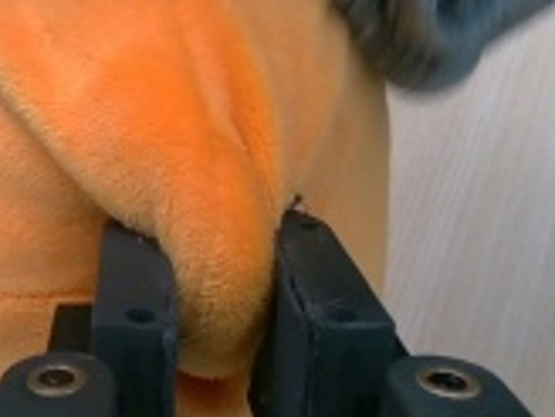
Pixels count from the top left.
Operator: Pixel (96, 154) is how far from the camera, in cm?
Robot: 8.2 centimeters
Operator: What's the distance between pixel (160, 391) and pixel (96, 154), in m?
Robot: 0.027 meters
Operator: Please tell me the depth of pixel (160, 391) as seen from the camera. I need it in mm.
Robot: 75 millimeters
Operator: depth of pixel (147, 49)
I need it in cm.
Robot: 8.8 centimeters
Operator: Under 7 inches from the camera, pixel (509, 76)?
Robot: no
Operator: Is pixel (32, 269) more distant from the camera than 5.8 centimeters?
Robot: yes
